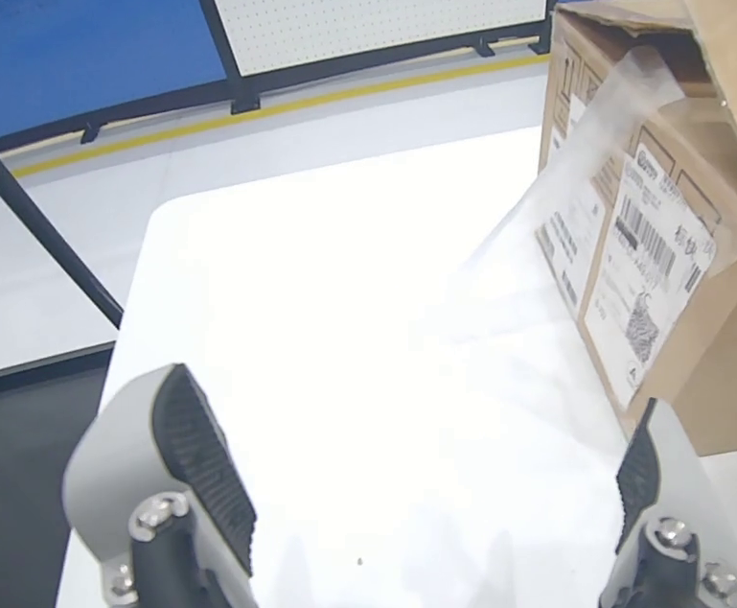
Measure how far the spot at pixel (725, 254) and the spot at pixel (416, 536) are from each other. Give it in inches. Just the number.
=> 7.9
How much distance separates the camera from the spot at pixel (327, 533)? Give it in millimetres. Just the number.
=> 250
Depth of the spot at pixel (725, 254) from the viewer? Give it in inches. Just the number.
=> 6.2
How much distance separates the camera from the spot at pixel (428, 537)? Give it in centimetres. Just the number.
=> 23.8
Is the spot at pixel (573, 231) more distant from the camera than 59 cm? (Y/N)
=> N
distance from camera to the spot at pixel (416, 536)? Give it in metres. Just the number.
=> 0.239
